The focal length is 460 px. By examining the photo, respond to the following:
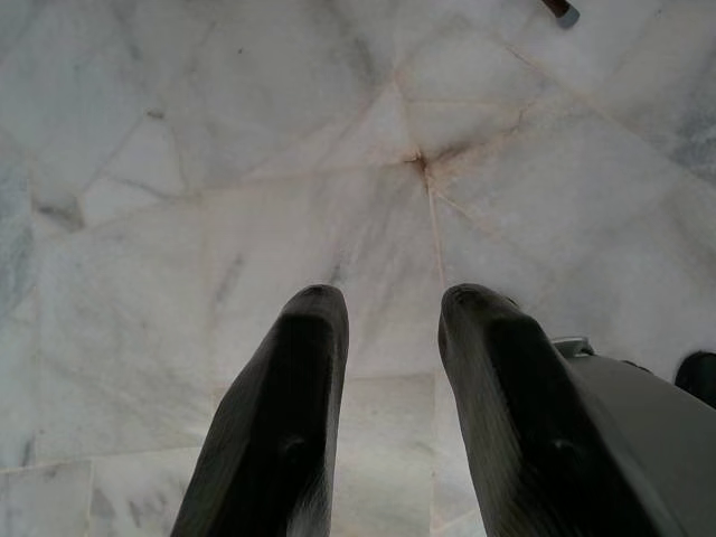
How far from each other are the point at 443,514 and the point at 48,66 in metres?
1.070

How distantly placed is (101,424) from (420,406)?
0.551 metres

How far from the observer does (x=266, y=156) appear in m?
0.762

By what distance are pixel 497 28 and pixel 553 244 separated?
13.97 inches

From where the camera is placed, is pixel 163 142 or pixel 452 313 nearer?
pixel 452 313

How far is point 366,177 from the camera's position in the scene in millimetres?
722

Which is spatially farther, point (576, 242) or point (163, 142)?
point (163, 142)

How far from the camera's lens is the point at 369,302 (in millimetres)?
700

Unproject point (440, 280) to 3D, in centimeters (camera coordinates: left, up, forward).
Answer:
(-11.8, -1.9, 68.2)

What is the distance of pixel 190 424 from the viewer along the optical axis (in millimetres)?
743

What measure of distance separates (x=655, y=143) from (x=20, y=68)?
3.743 ft

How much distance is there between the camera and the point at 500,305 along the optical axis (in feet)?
0.263

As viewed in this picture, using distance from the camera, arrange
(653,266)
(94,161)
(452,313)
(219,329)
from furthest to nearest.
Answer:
(94,161)
(219,329)
(653,266)
(452,313)

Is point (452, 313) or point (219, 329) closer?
point (452, 313)

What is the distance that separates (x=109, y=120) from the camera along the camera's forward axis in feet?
2.772

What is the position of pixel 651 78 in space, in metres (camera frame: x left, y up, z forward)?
(-0.428, 0.279, 0.661)

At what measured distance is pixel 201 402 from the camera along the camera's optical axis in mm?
742

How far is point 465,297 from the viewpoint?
0.089 meters

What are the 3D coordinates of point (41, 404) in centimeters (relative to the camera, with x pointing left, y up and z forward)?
(57.3, -24.5, 80.4)

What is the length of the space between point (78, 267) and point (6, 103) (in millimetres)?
377

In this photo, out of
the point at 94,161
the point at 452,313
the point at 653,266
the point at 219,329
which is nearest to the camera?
the point at 452,313

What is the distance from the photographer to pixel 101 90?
85.4 cm

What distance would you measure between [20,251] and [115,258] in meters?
0.210
